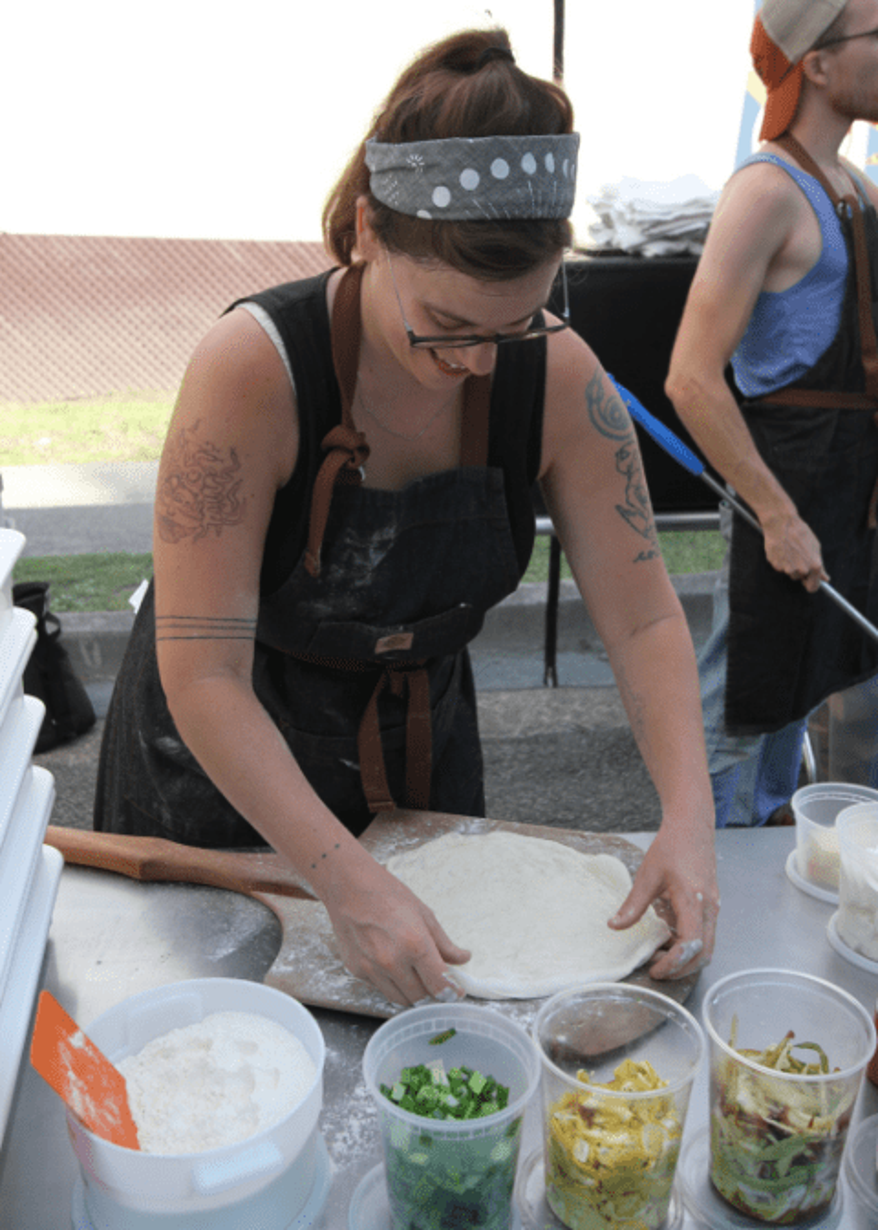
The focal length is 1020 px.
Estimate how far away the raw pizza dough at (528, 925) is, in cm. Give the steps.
Endpoints: (388, 861), (668, 936)
True span ≈ 37.7 cm
Apparent span = √((668 − 388)² + (936 − 861)²) = 290 px
Depth = focal length × true span / apparent span = 1020 × 37.7 / 290 = 132.6 cm
